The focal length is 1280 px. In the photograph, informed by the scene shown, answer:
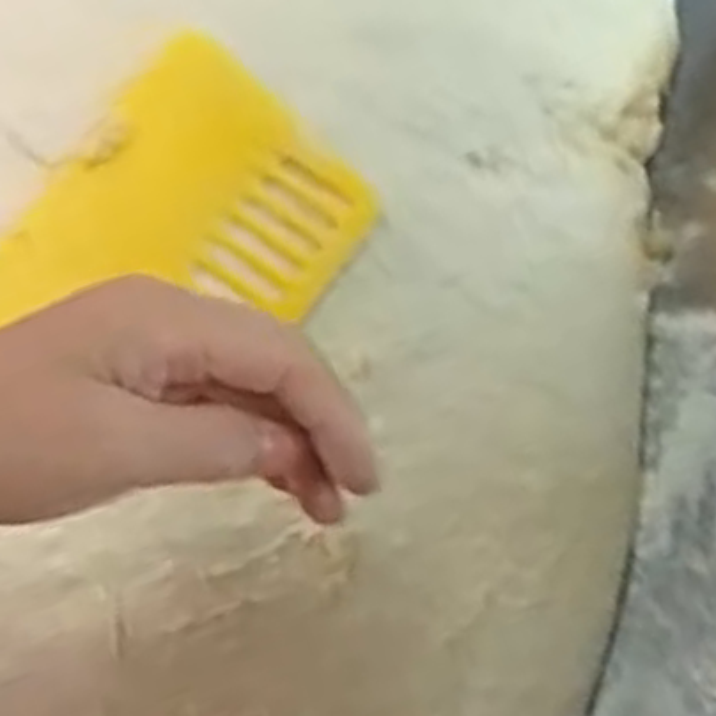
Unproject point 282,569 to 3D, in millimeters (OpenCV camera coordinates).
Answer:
(-29, 81, 495)

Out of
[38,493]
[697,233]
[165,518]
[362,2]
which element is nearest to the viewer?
[38,493]

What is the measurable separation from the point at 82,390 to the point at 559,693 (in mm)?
271

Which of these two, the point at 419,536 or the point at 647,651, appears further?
the point at 647,651

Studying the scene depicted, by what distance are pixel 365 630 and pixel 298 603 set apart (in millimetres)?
28

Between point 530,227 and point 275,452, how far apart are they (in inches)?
8.72

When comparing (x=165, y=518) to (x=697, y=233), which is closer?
(x=165, y=518)

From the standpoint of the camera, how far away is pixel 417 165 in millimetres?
539

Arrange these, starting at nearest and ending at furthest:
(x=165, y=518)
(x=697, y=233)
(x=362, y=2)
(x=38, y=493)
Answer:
(x=38, y=493), (x=165, y=518), (x=362, y=2), (x=697, y=233)

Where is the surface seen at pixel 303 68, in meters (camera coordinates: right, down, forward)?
(-0.023, -0.122, 0.534)

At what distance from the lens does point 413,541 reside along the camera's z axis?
19.94 inches

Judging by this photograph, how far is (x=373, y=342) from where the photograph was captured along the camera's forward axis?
20.36 inches

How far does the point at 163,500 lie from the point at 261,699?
0.271 ft

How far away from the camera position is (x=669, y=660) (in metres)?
0.560

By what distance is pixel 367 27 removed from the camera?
0.550 metres

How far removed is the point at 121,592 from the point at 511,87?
27.1 centimetres

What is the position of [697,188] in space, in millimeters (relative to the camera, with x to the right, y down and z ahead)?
(162, -81, 623)

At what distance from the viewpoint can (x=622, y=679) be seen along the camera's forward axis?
557 millimetres

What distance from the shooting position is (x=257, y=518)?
0.495 m

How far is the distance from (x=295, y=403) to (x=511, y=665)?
0.204 metres

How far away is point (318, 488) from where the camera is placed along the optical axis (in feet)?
1.291

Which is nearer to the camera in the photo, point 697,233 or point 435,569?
point 435,569

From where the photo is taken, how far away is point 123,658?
1.591ft
